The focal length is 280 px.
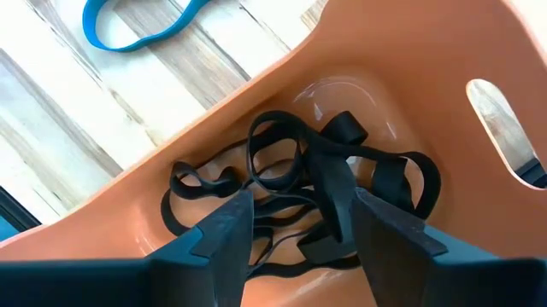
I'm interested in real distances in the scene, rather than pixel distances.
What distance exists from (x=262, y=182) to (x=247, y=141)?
3.4 centimetres

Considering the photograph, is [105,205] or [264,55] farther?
[264,55]

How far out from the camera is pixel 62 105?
0.224m

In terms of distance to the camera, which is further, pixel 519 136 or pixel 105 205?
pixel 519 136

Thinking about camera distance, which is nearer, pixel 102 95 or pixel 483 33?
pixel 483 33

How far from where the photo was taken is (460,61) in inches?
4.98

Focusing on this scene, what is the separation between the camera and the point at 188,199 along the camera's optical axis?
20.9cm

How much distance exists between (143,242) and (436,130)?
248 mm

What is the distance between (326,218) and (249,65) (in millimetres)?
127

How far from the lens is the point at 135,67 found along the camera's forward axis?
8.50 inches

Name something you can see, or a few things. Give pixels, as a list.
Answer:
- black bands (298, 170)

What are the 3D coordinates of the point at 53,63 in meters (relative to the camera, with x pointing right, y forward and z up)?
(-0.180, 0.218, 0.072)

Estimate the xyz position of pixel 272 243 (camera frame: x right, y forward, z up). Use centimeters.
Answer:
(-0.6, 23.0, -7.5)

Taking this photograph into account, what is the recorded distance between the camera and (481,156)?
0.528ft

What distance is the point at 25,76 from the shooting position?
22.1cm

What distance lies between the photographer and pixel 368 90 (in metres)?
0.207

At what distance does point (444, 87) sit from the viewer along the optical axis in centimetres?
15.1

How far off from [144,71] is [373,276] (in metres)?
0.214
